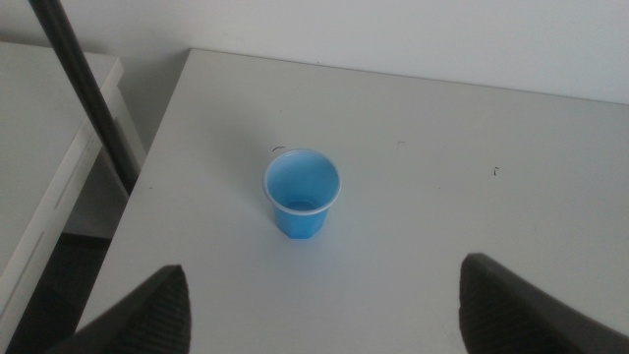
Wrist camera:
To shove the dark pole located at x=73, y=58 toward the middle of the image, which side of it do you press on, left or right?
left
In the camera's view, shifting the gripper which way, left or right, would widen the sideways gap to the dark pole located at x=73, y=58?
right
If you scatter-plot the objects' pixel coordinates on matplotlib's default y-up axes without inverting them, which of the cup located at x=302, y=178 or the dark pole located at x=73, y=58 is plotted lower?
the dark pole
